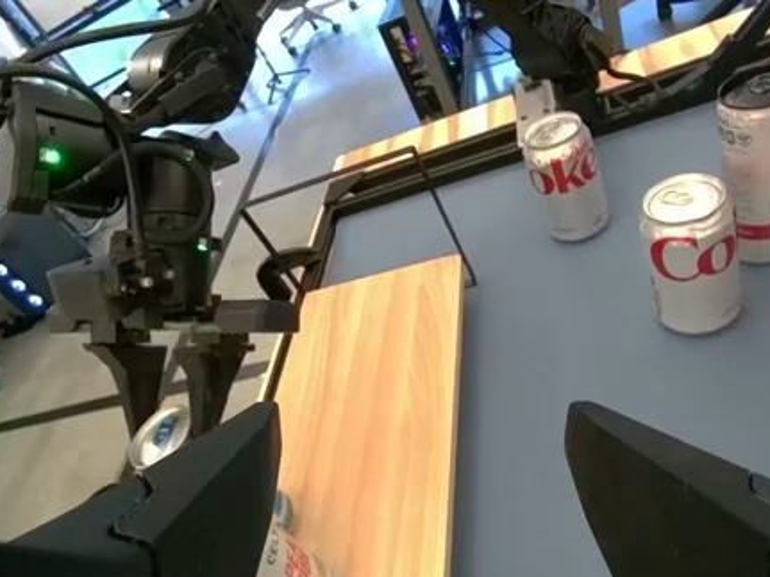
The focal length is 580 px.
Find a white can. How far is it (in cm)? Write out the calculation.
Position in the image: (561, 158)
Opposite edges: (552, 115), (578, 239)
Size in pixels = √((578 − 552)² + (239 − 115)²) = 127 px
Actual size ≈ 12.8 cm
Distance from the camera = focal length × actual size / size in pixels = 580 × 12.8 / 127 = 58.5 cm
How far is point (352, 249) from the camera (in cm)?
80.0
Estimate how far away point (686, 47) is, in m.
0.767
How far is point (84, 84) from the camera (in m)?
0.346
